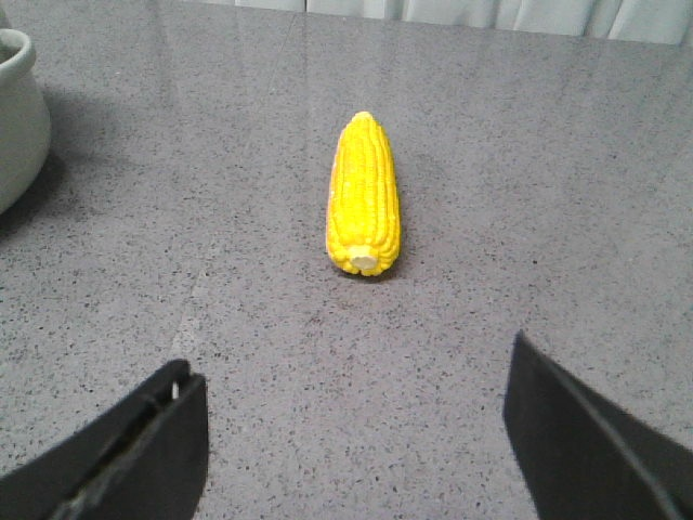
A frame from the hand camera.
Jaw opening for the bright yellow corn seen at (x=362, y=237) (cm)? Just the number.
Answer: 4.7
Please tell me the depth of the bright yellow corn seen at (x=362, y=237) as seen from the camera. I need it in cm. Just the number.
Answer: 34.4
